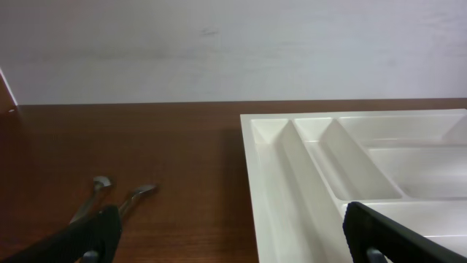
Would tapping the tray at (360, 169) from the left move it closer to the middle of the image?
no
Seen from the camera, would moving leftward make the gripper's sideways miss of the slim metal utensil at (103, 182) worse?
no
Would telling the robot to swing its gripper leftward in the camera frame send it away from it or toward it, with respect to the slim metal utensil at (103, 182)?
toward it
